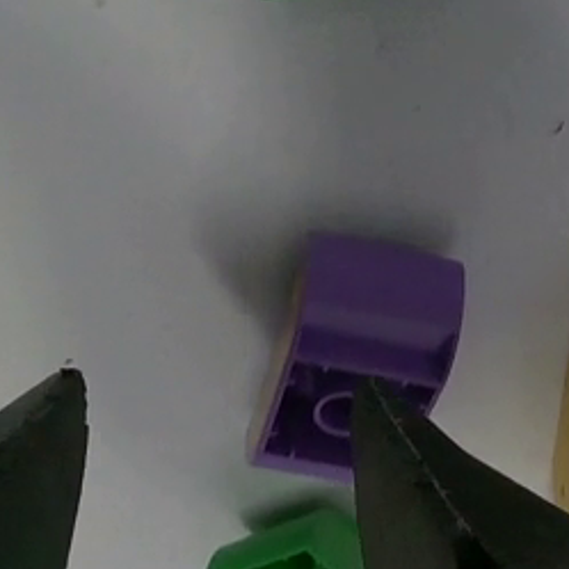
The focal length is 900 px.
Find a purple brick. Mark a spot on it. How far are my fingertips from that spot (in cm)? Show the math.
Where the fingertips would meet: pixel (214, 393), depth ≈ 14.9 cm
Purple brick: pixel (378, 307), depth ≈ 17.1 cm
Forward = object depth - fingertip depth = 17.1 - 14.9 = 2.2 cm
Right of the fingertips ≈ 3.0 cm
Down from the fingertips ≈ -1.4 cm
Straight-line distance = √(forward² + right² + down²) = √(2.2² + 3.0² + (-1.4)²) = 4.0 cm
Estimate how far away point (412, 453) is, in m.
0.106
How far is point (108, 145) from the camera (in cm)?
16.9
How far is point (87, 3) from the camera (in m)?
0.151
